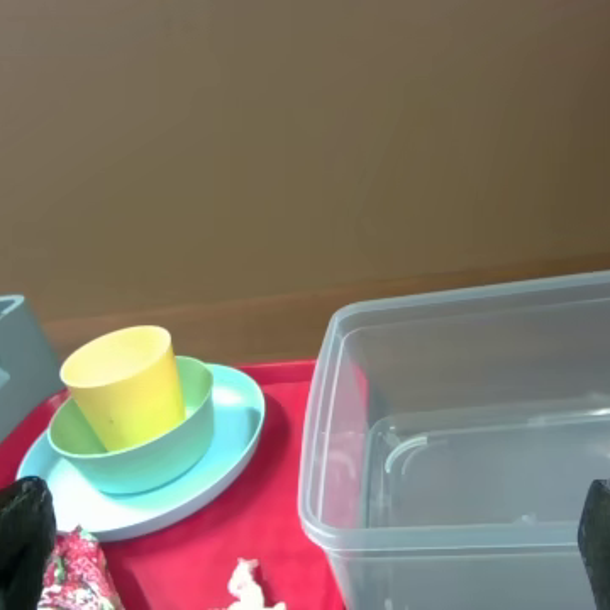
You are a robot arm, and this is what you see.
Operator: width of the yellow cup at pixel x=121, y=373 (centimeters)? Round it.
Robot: 6 cm.
